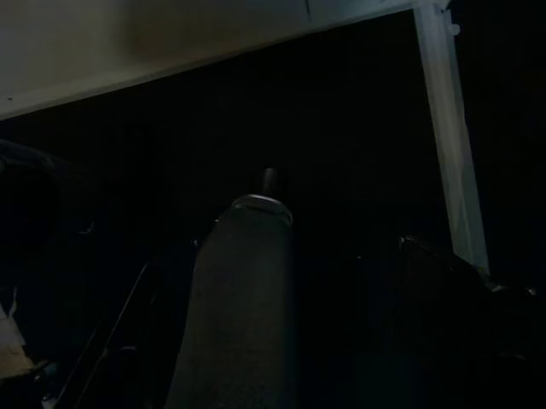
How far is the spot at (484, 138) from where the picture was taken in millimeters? 383 millimeters
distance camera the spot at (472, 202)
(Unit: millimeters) 399 millimeters
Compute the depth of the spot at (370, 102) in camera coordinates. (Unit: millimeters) 387 millimeters
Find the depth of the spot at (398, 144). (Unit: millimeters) 394 millimeters
